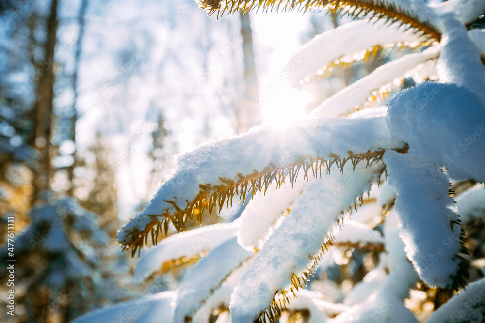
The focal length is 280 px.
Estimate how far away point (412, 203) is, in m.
1.020
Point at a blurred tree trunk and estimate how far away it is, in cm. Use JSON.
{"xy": [249, 79], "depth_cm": 449.0}
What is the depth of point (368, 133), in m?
1.070
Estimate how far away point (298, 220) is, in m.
1.124
